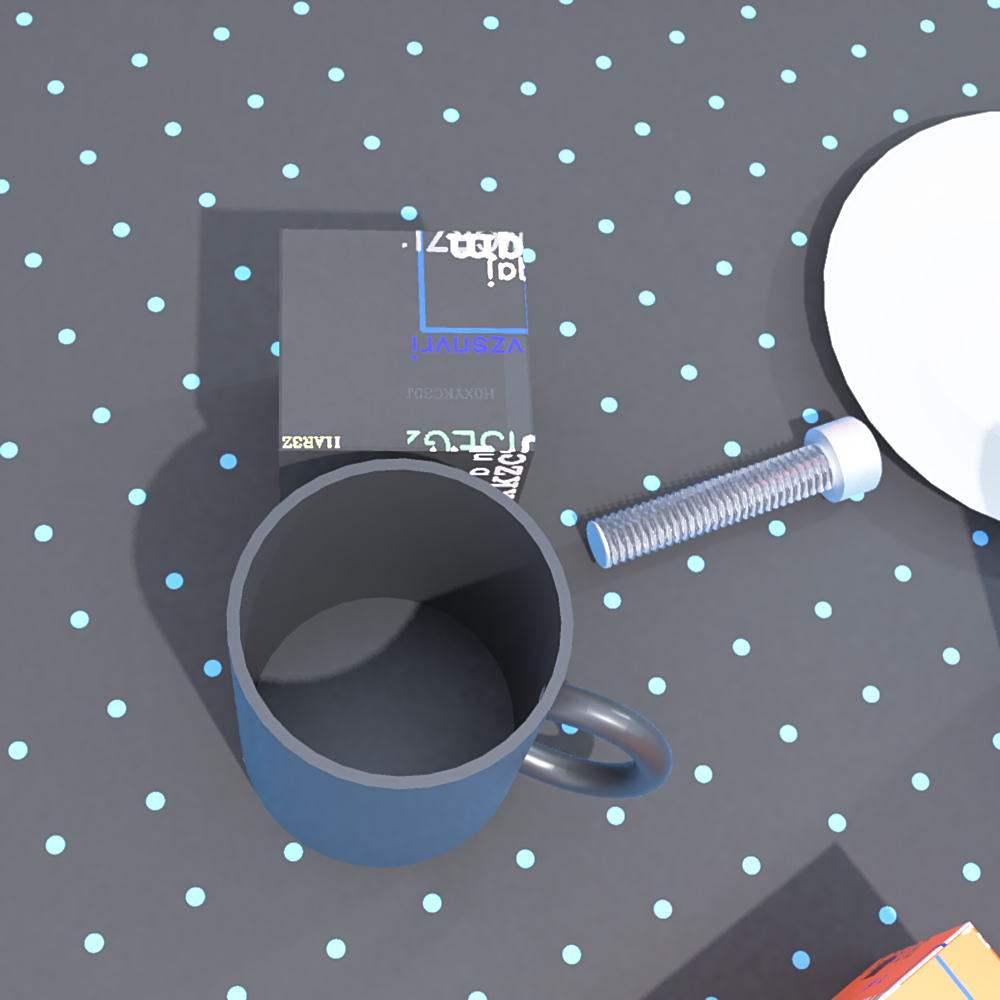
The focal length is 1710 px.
Depth reading at the bolt at <744, 493> in meters? Roughly is fine. Reply in plain English.
=> The bolt at <744, 493> sits 0.53 metres from the camera.
Pick the nearer of the point at <459, 579> and the point at <104, 110>. Reply in plain English.
=> Of the point at <459, 579> and the point at <104, 110>, the camera is closer to the point at <459, 579>.
Estimate the camera's range to the point at <410, 400>. Answer in meters. Roughly is fine. Reply in plain English.
=> Looking through the camera, the point at <410, 400> is about 0.45 metres away.
What's the depth of the point at <658, 494> in this frame in meters? Roughly is fine. Reply in plain English.
=> From the lens, the point at <658, 494> is about 0.55 metres away.
Report the depth value at the box at <403, 353>. Answer in meters. Roughly is fine. Reply in plain English.
=> The box at <403, 353> has a depth from the camera of 0.46 metres.
What's the distance from my viewpoint to the mug at <410, 664> in meters? Roughly is fine. Reply in plain English.
=> The depth of the mug at <410, 664> is 0.52 metres.
